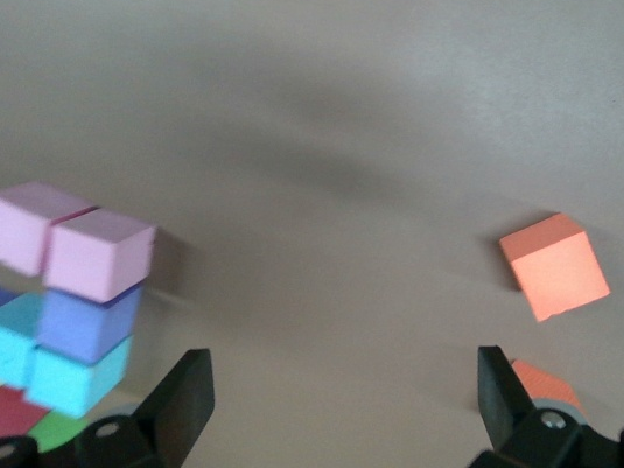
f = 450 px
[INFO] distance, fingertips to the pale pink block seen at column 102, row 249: 13 inches.
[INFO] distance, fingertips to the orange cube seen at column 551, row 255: 10 inches.
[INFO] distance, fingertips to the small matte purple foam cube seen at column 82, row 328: 15 inches.
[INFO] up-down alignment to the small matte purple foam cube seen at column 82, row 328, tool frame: Down: 4 inches.
